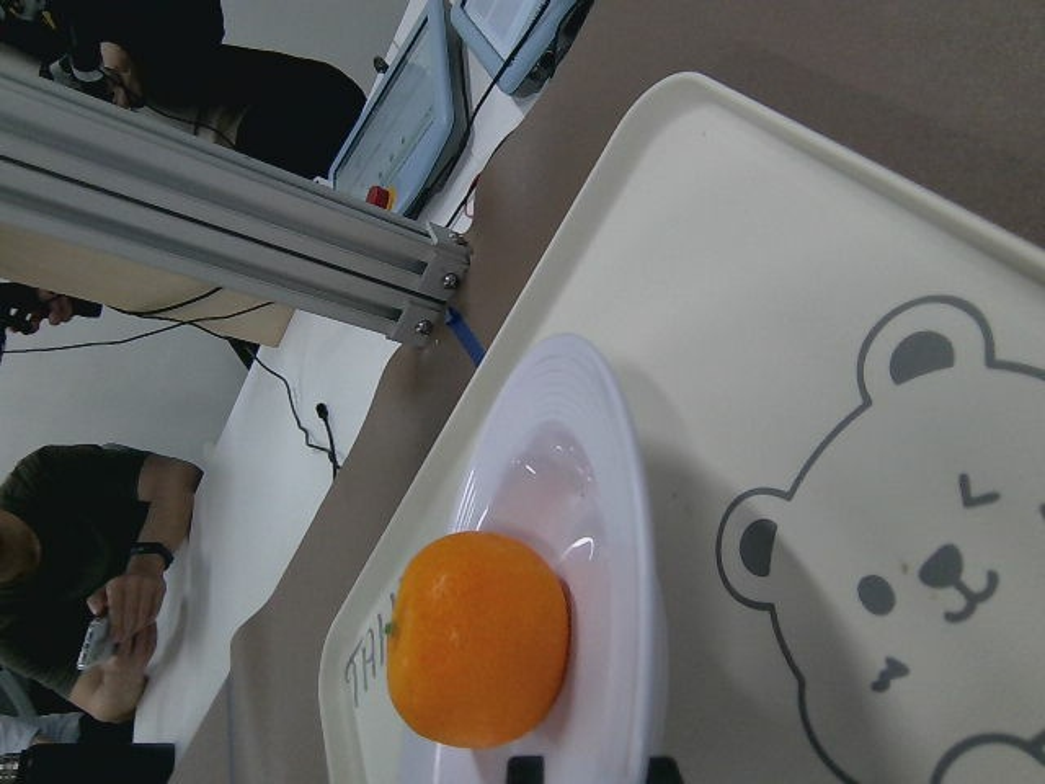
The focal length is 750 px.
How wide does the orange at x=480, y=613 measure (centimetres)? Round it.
around 5 centimetres

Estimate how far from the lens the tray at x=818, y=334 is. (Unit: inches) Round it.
around 9 inches

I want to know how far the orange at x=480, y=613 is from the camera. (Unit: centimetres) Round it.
around 18 centimetres

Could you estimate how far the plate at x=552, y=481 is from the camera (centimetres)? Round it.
around 22 centimetres

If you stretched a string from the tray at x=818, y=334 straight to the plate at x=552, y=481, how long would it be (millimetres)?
around 92 millimetres

